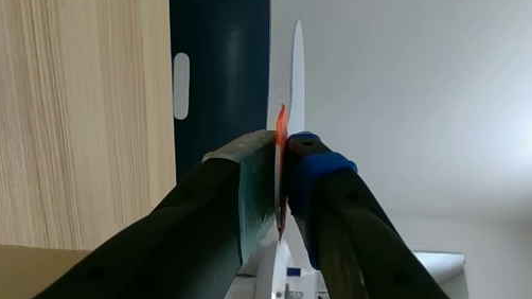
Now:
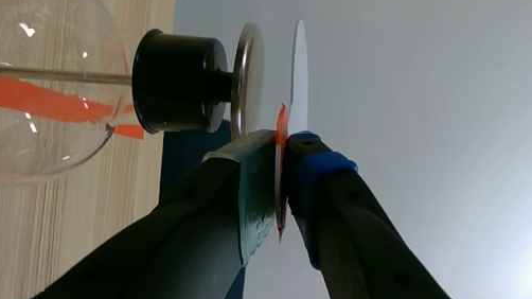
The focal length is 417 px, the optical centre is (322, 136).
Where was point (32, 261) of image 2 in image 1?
[35, 93]
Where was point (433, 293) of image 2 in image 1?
on the gripper
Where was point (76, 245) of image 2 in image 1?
[84, 80]
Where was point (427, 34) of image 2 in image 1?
out of view
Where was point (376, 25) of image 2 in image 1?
out of view
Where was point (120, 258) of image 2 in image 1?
on the gripper
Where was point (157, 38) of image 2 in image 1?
out of view
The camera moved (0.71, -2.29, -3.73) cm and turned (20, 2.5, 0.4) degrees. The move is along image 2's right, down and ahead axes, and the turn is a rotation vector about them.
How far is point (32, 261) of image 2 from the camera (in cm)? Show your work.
Same point in image 1: (35, 93)
Lens distortion: too large to triangulate
Depth ≈ 28.6 cm
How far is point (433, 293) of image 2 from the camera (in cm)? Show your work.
Same point in image 1: it moves with the camera, so can't triangulate
Depth ≈ 6.4 cm
